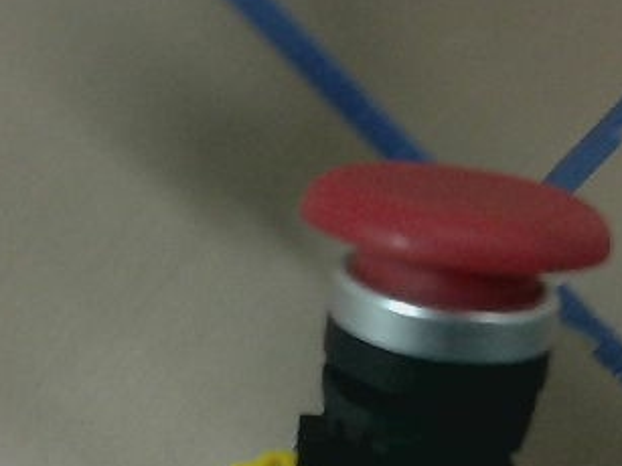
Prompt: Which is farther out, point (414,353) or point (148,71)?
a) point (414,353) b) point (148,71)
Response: b) point (148,71)

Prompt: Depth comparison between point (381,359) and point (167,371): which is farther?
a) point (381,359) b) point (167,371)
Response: b) point (167,371)

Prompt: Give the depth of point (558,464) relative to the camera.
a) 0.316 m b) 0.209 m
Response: a) 0.316 m

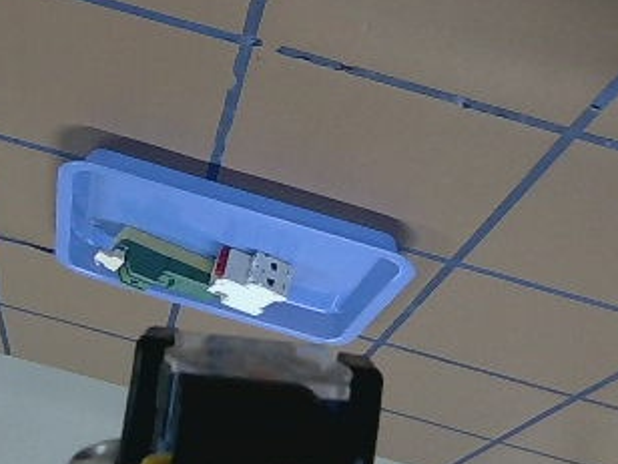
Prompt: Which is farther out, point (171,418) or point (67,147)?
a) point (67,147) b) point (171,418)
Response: a) point (67,147)

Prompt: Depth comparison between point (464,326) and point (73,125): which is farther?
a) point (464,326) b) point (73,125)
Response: a) point (464,326)

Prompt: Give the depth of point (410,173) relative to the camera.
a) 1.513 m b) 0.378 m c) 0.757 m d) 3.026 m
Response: c) 0.757 m

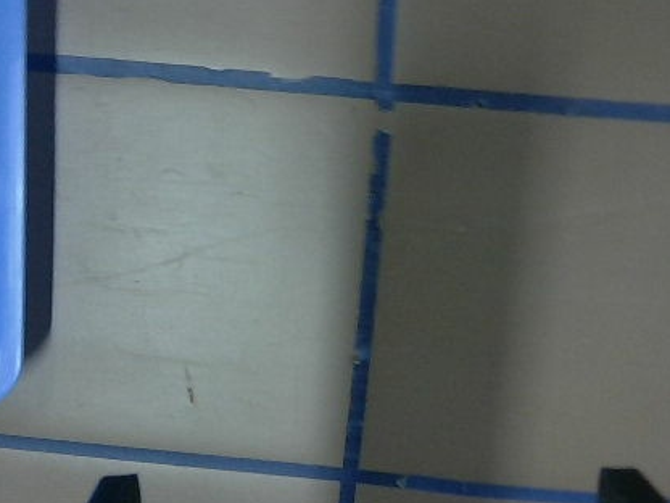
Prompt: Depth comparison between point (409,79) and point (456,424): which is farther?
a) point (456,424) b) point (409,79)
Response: a) point (456,424)

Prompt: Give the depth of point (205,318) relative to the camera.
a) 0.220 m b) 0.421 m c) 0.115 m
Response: b) 0.421 m

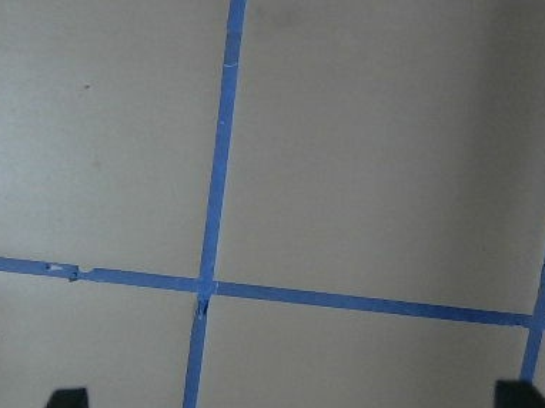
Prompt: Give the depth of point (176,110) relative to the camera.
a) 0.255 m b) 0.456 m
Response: b) 0.456 m

